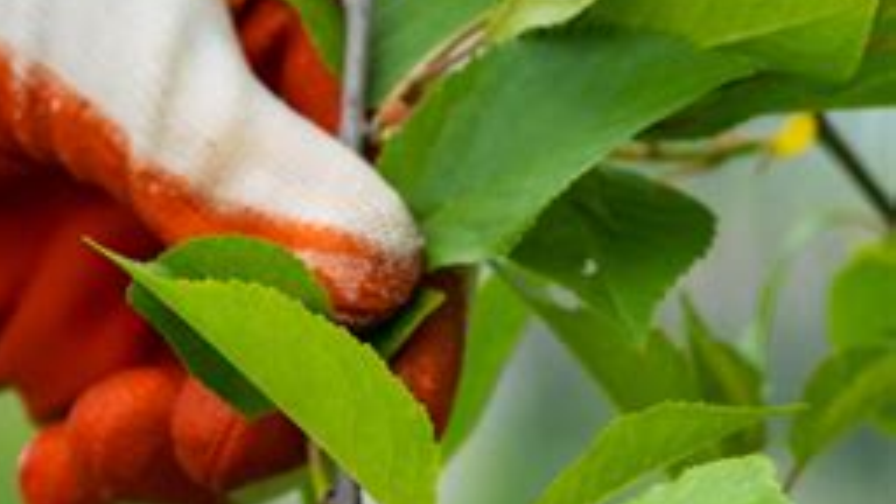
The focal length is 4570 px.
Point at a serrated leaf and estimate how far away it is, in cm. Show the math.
Pixel: (533, 131)
Endpoints: (407, 201), (687, 43)
Size in the image = √((687 - 407)² + (201 - 43)²) = 322 px
Real size ≈ 4.3 cm
Depth = focal length · real size / size in the image = 4570 · 4.3 / 322 = 61.0 cm
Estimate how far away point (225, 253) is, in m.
0.590
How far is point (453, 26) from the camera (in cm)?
62.8
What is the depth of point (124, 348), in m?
0.775
